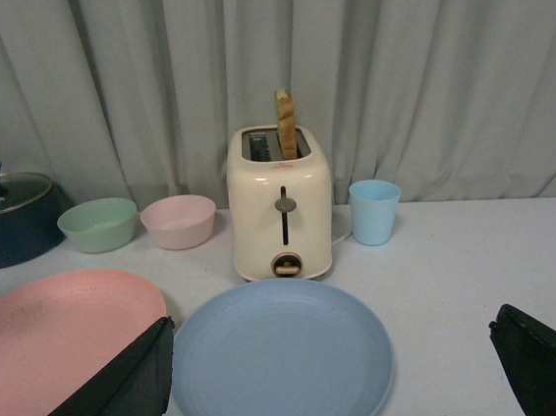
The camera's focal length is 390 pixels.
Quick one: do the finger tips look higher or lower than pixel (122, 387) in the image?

Higher

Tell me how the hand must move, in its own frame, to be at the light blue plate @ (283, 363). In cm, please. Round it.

1 to the left, 25 down and 21 forward

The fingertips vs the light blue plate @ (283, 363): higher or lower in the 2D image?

Higher

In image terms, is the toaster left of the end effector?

Yes

